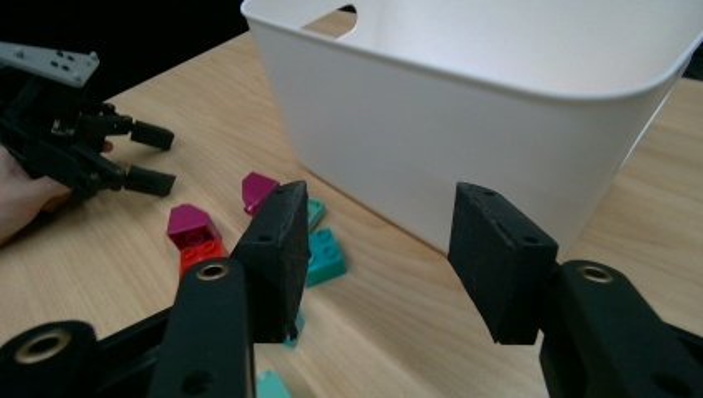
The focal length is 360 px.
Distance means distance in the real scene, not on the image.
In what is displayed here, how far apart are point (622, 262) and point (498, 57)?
0.19 meters

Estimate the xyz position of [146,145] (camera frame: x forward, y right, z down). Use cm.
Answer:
(42.2, -24.0, -6.3)

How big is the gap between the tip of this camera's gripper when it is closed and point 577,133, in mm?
87

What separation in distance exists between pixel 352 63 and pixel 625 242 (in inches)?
8.84

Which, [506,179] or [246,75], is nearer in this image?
[506,179]

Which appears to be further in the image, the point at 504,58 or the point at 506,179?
the point at 504,58

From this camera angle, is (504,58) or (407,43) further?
(407,43)

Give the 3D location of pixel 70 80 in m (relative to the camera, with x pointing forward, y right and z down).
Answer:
(0.276, -0.217, -0.092)

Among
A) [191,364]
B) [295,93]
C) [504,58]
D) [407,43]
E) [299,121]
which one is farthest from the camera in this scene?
[407,43]

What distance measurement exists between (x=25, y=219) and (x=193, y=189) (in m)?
0.14

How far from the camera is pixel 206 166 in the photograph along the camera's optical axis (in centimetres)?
37.7

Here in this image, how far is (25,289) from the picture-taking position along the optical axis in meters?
0.29

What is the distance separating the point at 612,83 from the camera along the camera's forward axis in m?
0.26

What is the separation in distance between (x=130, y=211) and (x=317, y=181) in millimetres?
183

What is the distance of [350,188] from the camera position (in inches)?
11.45

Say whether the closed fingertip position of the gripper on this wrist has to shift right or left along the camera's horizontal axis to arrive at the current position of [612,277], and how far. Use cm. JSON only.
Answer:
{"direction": "right", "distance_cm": 4.0}

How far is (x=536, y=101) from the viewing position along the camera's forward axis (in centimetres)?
13.5

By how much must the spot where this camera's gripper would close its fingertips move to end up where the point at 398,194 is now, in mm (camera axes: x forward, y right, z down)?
(130, 24, -9)

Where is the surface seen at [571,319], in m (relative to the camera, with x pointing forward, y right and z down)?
(0.062, 0.038, 0.021)

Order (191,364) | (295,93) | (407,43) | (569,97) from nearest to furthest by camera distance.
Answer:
(191,364), (569,97), (295,93), (407,43)

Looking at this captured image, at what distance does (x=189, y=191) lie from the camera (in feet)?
1.15

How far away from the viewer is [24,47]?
26.9cm

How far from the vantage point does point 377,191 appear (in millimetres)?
262

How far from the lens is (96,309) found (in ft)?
0.89

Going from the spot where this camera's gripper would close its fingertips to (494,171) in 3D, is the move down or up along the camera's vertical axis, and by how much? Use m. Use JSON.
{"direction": "up", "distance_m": 0.019}

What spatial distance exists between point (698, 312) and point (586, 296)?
228 millimetres

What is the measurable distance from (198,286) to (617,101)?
5.70 inches
